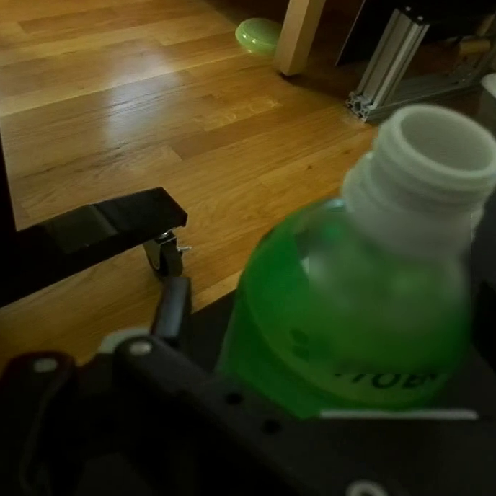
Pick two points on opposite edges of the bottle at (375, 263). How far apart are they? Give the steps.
Physical span: about 5.5 cm
Edge pixels: (265, 235), (468, 287)
Span in pixels = sqrt((468 - 265)^2 + (287 - 235)^2) = 210 px
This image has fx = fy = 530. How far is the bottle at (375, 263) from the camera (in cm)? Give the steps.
Depth = focal length * physical span / span in pixels = 530 * 5.5 / 210 = 13.9 cm
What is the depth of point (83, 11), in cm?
149.1
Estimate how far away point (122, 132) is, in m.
1.165
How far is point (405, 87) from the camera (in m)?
1.523
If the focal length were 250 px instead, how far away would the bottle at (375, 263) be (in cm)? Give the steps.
Depth = focal length * physical span / span in pixels = 250 * 5.5 / 210 = 6.5 cm
